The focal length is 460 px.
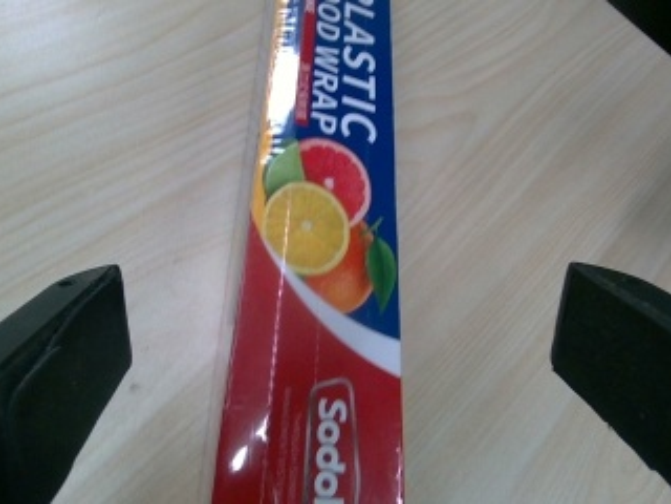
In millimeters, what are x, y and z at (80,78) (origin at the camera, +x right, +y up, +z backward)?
(-117, 80, -198)

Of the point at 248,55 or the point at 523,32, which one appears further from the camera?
the point at 523,32

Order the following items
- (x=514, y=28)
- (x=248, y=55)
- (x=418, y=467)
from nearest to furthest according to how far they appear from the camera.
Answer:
(x=418, y=467)
(x=248, y=55)
(x=514, y=28)

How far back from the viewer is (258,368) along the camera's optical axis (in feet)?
0.40

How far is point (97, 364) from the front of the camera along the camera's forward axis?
0.250 ft

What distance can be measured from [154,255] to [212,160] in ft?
0.17

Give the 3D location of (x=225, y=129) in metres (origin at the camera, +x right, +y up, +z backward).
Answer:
(-0.052, 0.058, -0.212)

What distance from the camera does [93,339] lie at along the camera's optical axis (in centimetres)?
7.5

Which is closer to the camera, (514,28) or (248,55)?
(248,55)

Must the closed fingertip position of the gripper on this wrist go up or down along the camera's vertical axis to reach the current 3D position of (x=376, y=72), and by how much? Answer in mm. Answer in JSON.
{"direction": "up", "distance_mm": 78}

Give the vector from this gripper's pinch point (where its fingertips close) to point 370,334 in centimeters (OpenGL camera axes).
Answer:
(1.0, -1.7, -2.2)

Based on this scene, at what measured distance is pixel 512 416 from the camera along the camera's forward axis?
201mm

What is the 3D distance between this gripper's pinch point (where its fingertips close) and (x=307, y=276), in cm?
2.3

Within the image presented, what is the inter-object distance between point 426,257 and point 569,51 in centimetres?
20.4

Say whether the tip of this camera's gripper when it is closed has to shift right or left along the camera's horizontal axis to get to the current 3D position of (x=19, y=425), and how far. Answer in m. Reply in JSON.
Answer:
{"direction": "left", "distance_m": 0.041}

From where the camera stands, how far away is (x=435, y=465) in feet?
0.60

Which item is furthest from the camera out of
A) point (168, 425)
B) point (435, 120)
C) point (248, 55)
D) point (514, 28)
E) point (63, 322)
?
point (514, 28)

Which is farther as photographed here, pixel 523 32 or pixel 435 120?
pixel 523 32

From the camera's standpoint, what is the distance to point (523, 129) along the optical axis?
274 millimetres

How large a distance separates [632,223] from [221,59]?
0.24 meters

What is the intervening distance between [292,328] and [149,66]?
160mm

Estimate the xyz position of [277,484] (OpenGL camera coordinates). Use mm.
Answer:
(-15, -58, -113)

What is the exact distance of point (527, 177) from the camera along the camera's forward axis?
25.9 centimetres

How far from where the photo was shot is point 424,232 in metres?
0.22

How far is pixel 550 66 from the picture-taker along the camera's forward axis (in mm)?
305

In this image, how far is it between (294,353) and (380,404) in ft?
0.09
